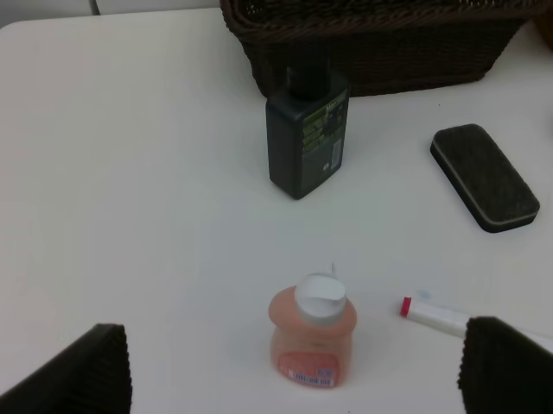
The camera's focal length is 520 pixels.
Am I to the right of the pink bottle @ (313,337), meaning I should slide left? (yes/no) no
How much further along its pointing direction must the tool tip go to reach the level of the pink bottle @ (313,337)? 0.147 metres
